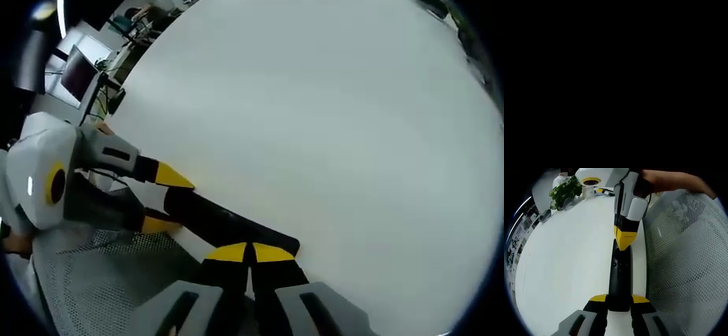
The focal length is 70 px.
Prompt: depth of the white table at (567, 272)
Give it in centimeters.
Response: Its depth is about 14.0 centimeters.

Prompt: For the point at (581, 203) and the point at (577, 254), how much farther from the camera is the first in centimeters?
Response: It's 19.5 centimeters deeper.

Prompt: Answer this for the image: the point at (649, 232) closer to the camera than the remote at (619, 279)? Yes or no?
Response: no

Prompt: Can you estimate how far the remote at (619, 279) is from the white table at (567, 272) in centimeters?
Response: Somewhere around 12.5 centimeters.

